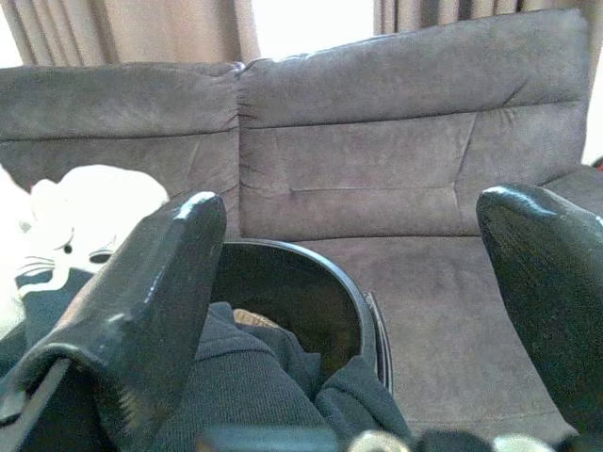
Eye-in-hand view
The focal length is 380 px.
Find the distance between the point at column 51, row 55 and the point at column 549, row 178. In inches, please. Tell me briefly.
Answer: 63.1 inches or so.
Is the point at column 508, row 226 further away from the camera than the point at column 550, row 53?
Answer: No
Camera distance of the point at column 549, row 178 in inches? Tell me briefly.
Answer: About 35.7 inches from the camera.
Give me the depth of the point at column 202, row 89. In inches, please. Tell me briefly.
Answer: About 40.8 inches.
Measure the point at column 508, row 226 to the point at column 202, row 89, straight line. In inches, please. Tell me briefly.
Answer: I get 42.0 inches.
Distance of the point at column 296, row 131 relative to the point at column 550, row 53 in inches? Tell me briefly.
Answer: About 24.5 inches apart.
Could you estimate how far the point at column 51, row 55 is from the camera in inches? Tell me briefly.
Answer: Its depth is about 52.6 inches.
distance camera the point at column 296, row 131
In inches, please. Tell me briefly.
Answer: The point at column 296, row 131 sits about 39.2 inches away.
